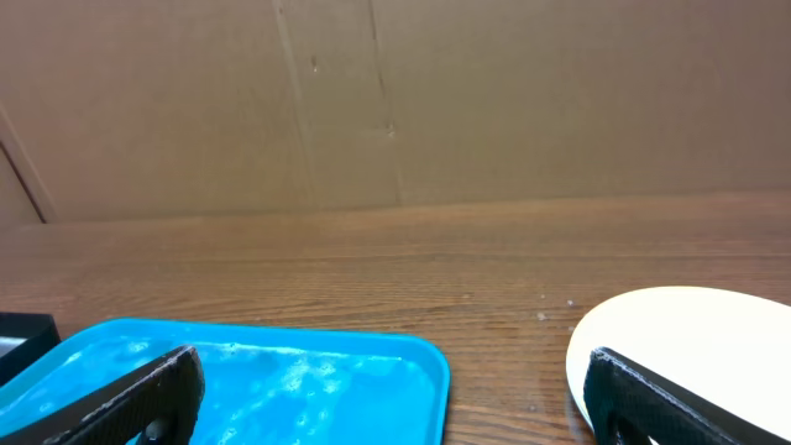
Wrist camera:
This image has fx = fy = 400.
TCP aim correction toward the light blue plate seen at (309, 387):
Left: 0.069 meters, down: 0.190 meters
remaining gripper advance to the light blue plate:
0.170 meters
